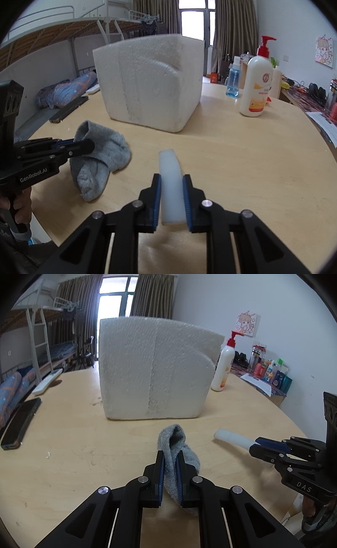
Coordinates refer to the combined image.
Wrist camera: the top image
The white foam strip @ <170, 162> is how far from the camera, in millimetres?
139
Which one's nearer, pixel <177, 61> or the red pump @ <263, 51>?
pixel <177, 61>
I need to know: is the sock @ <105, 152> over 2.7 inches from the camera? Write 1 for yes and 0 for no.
1
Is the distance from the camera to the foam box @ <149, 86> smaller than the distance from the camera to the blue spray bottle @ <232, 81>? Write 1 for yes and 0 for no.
1
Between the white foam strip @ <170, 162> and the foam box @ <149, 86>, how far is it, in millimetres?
121
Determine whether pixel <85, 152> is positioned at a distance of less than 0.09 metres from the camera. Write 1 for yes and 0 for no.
0
